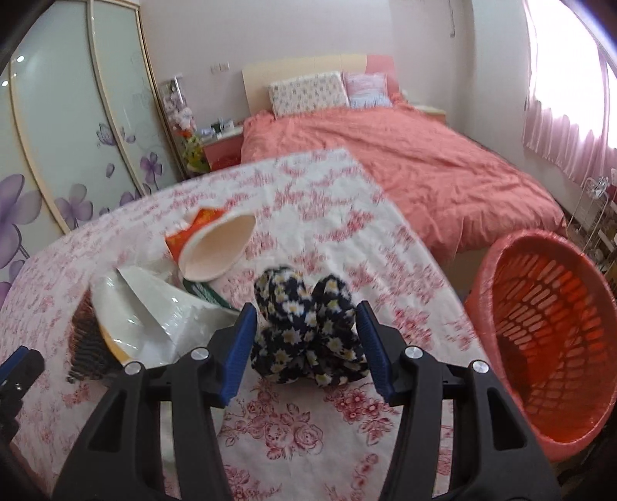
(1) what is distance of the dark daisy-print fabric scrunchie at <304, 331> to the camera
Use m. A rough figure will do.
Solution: approx. 0.1 m
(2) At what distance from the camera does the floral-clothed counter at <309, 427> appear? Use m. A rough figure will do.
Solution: approx. 0.1 m
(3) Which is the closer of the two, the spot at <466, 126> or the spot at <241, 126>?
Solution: the spot at <241, 126>
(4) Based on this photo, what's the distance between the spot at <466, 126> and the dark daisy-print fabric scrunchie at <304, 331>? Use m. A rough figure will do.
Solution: approx. 3.4 m
